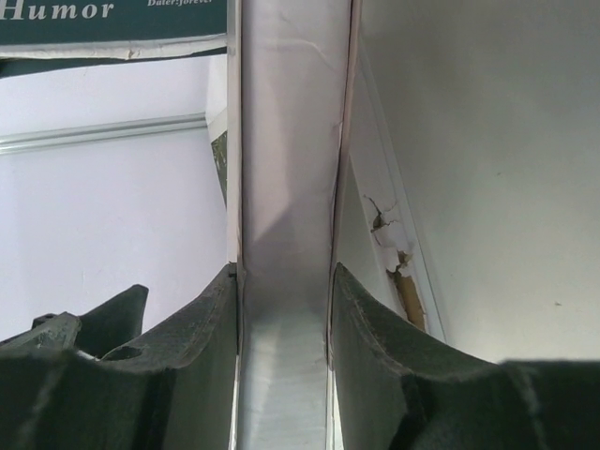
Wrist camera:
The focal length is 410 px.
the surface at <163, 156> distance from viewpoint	0.971 metres
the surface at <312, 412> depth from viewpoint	0.137 metres
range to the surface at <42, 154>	0.899 metres
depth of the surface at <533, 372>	0.033 metres
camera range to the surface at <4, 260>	0.814 metres
